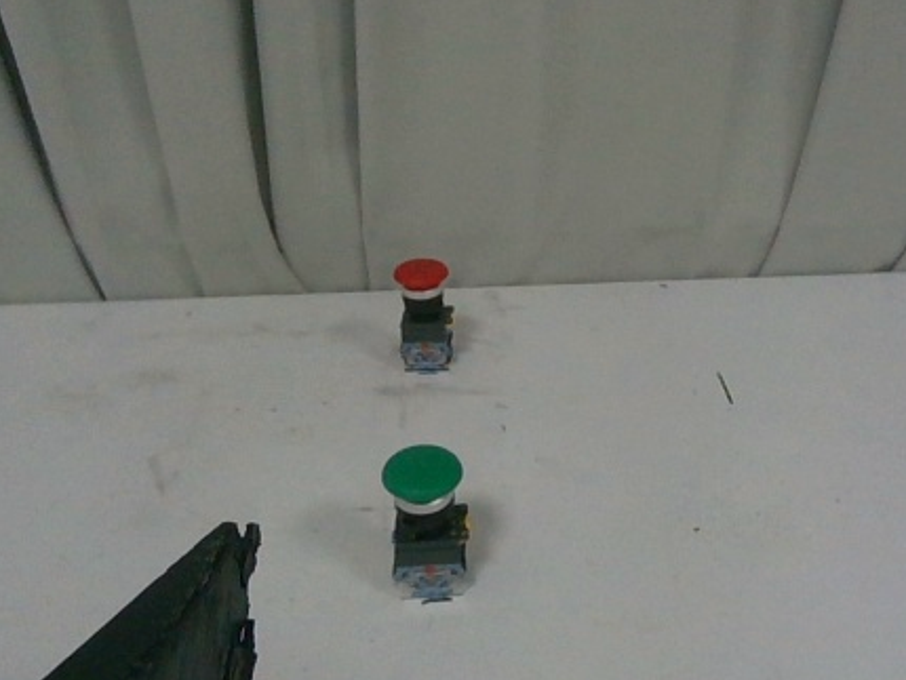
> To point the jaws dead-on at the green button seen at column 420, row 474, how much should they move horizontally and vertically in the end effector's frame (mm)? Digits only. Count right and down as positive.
[-42, 189]
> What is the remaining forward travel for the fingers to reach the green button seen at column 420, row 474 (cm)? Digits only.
24
